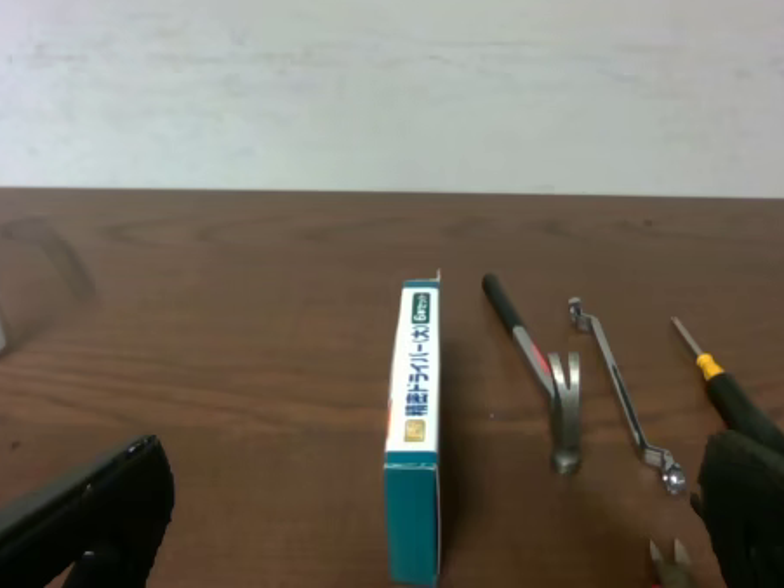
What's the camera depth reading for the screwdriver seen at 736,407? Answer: About 31.9 cm.
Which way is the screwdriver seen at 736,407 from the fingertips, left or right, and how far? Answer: Estimate: 17.6 cm to the right.
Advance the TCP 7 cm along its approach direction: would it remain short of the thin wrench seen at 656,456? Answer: yes
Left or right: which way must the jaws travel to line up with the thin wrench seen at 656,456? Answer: It's right for the thin wrench seen at 656,456.
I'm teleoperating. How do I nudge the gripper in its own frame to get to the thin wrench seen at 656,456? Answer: It's 12.5 cm to the right, 14.6 cm down and 16.5 cm forward.
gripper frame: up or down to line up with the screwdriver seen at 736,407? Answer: It's down in the gripper's frame.
